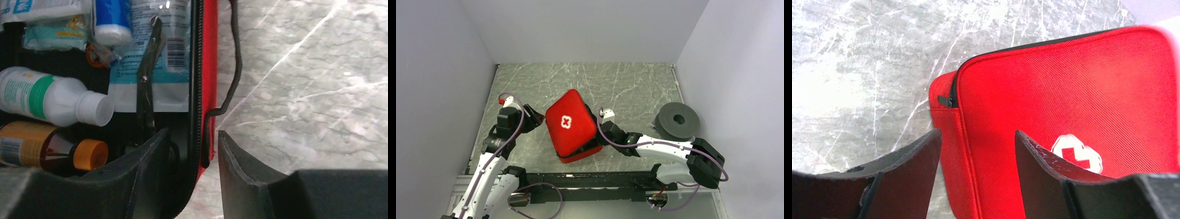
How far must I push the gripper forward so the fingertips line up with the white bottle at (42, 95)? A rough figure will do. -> 4 cm
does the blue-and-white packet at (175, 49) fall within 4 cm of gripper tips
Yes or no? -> no
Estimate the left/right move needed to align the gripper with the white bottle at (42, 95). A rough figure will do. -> left 12 cm
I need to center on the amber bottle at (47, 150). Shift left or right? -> left
